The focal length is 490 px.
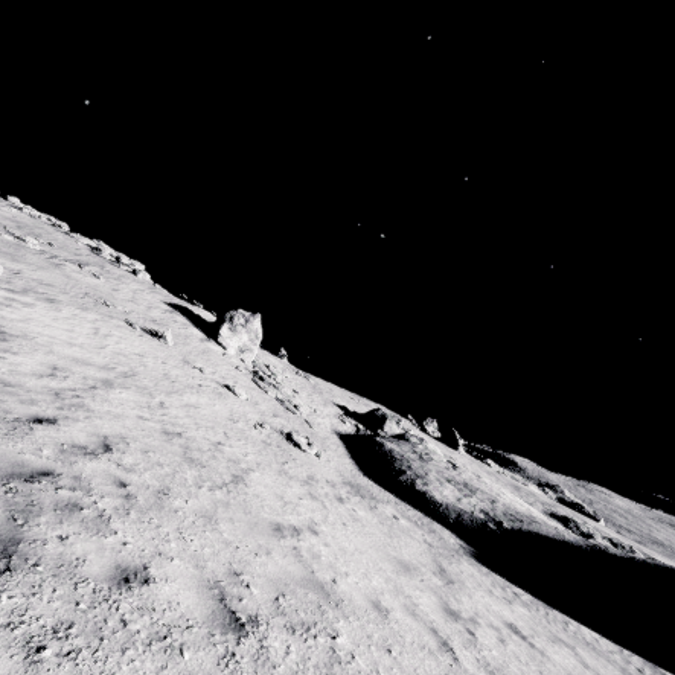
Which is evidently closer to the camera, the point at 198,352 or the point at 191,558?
the point at 191,558

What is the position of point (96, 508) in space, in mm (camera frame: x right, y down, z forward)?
(-2774, 1978, 5284)

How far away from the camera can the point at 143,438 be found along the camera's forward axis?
30.3 ft

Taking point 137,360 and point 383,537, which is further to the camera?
point 137,360

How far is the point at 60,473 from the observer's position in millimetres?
5670

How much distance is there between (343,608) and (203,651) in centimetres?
286

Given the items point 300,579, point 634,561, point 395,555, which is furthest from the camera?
point 634,561

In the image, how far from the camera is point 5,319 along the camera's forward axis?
12640 mm

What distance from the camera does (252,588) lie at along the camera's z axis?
17.7 ft

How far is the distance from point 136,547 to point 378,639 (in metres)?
3.16

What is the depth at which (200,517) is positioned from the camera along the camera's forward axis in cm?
669

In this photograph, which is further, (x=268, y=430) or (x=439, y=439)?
(x=439, y=439)

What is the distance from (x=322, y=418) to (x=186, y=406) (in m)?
16.4

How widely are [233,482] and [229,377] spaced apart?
49.4ft

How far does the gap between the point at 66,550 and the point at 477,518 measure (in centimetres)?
2106

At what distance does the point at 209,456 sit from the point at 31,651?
7.83 m

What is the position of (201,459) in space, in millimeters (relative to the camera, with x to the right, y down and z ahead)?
(-2891, 2610, 9983)

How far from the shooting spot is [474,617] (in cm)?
978

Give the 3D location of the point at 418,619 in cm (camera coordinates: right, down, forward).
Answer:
(122, 440, 759)

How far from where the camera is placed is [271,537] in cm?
748

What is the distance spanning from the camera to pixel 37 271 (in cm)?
2100

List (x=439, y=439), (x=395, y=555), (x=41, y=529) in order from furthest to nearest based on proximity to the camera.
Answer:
(x=439, y=439) → (x=395, y=555) → (x=41, y=529)

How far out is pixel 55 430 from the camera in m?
7.05
